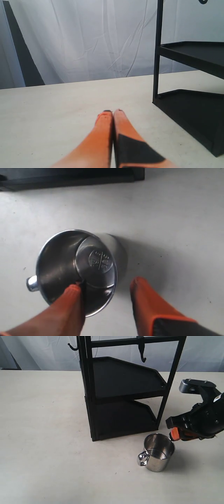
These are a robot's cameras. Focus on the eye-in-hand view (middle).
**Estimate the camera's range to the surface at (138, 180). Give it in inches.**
Somewhere near 8.5 in.

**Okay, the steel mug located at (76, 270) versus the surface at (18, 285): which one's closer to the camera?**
I'd say the steel mug located at (76, 270).

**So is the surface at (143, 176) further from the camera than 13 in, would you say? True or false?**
false

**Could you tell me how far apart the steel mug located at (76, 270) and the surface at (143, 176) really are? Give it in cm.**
About 14.3 cm, straight-line.

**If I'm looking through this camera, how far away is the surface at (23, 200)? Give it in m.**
Roughly 0.266 m from the viewpoint.

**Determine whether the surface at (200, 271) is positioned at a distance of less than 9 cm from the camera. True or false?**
false

